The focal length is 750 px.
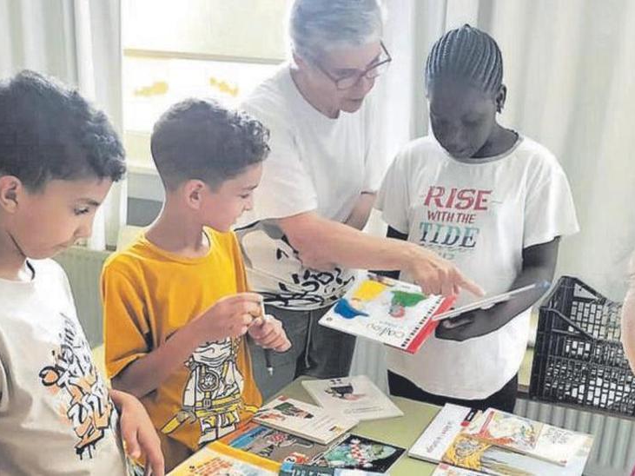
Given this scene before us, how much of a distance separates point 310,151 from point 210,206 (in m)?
0.29

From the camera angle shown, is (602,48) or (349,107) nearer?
(349,107)

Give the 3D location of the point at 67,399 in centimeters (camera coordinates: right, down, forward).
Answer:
(-36, 23, 107)

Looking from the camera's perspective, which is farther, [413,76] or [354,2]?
[413,76]

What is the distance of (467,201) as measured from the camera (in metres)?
1.52

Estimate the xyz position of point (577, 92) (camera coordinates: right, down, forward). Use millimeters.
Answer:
(759, -425, 2184)

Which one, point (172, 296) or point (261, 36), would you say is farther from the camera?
point (261, 36)

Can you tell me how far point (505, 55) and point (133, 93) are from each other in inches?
58.4

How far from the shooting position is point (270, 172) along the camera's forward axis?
4.86ft

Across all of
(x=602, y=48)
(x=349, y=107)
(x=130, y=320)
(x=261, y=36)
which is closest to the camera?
(x=130, y=320)

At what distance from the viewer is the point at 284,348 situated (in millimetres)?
1446

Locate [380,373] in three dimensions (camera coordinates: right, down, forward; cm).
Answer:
(22, 46, 255)

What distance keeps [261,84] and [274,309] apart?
0.48 meters

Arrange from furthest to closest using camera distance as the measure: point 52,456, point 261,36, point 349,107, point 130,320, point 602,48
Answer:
point 261,36 → point 602,48 → point 349,107 → point 130,320 → point 52,456

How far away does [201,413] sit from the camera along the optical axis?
1.38 m

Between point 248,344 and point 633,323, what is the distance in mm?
812

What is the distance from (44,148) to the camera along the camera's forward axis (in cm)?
97

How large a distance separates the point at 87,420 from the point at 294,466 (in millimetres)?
347

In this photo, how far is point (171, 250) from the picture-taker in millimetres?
1359

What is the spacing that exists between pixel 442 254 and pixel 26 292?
0.84 m

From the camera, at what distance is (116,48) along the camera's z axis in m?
2.72

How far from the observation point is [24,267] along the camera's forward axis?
107 cm

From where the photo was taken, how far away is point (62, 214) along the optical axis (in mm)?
1005
